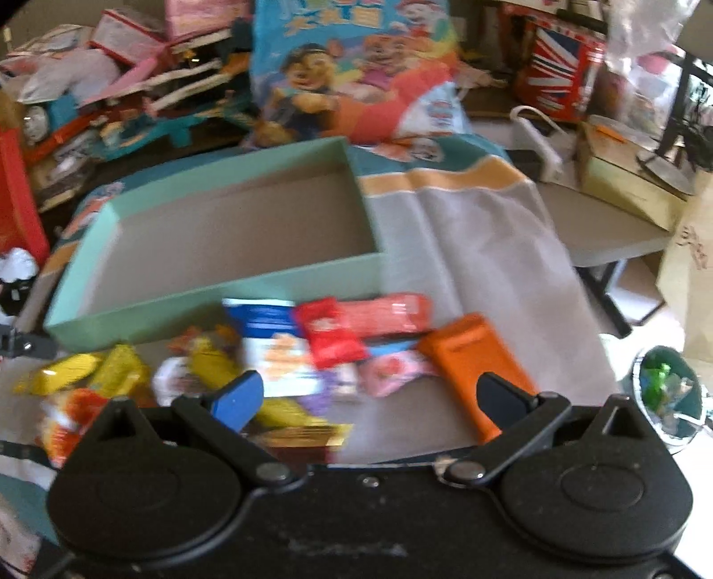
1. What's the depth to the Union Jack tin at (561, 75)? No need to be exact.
about 50 cm
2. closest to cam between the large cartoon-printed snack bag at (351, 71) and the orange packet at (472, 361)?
the orange packet
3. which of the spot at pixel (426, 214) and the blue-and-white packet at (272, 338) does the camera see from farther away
the spot at pixel (426, 214)
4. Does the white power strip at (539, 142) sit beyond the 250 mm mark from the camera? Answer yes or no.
yes
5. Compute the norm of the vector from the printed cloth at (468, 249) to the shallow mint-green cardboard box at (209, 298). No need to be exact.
about 26 cm
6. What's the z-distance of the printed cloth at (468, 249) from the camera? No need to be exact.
about 33 cm
